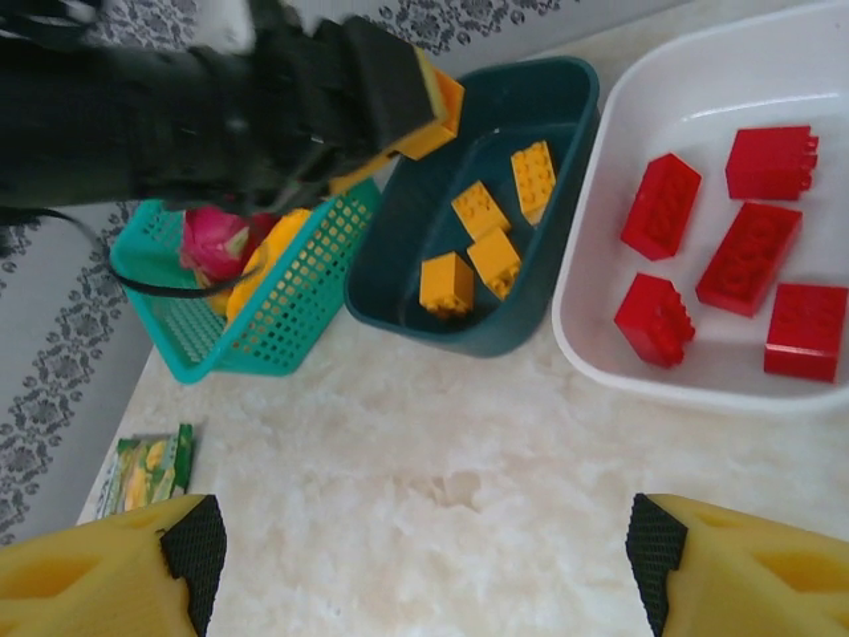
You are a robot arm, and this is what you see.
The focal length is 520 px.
From the fingertips, how far forward (along the gripper axis) is the orange lego near (x=475, y=206) (mm)? Reply in plain English. -> The axial distance from the jaws to the orange lego near (x=475, y=206) is 373 millimetres.
Relative to the gripper, how far over to the left or right is the orange lego near (x=475, y=206) (mm)? Reply in plain English. -> Taken left-right from the claw, the orange lego near (x=475, y=206) is located 44 millimetres to the right.
For alignment with the red lego near (x=740, y=272), would you move the gripper left or right? Reply in plain English. -> In this image, the red lego near (x=740, y=272) sits on the gripper's right.
